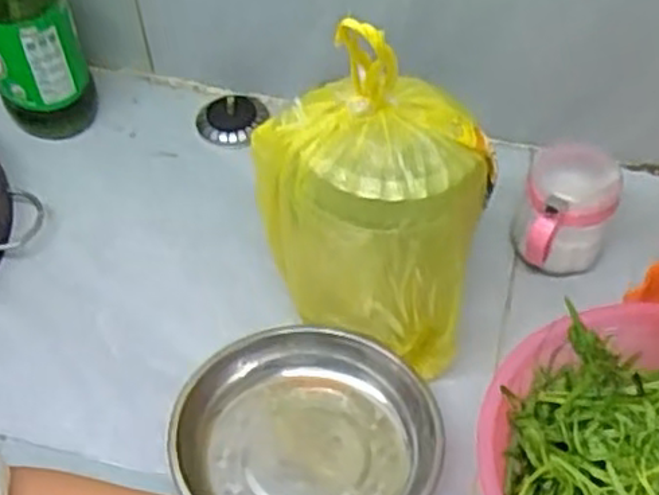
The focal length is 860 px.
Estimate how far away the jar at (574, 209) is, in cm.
76.3
